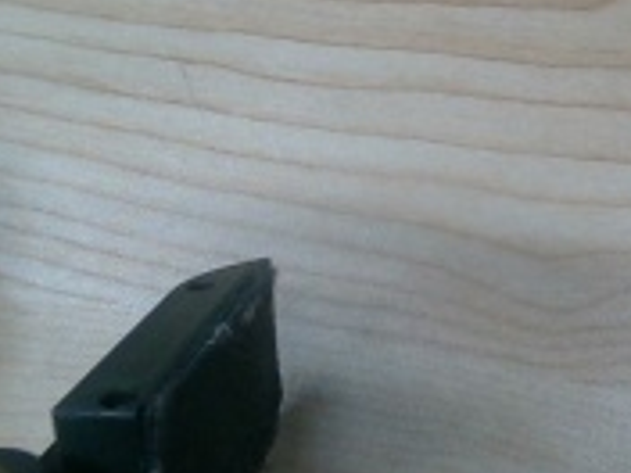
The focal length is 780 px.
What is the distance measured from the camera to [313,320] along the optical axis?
13.1 cm

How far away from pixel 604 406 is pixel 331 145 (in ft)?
0.217

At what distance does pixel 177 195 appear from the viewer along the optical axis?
0.143 metres

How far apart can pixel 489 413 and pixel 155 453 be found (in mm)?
65

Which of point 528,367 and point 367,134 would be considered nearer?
point 528,367

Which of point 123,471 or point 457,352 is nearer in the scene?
point 123,471

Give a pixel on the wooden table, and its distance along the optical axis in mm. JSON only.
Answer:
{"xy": [596, 69], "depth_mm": 143}

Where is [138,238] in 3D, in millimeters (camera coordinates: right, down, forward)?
(-29, 1, 141)

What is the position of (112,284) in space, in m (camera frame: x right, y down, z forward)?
(-0.033, 0.008, 0.138)

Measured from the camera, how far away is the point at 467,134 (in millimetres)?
141

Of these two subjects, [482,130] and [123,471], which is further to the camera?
[482,130]

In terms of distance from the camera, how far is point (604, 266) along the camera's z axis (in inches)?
4.96

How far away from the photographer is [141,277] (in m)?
0.138

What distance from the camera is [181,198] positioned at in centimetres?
14.3

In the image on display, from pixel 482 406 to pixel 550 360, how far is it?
14 millimetres

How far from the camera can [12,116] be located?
15.6cm

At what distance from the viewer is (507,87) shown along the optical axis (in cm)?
14.4

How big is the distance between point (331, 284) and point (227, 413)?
0.052m
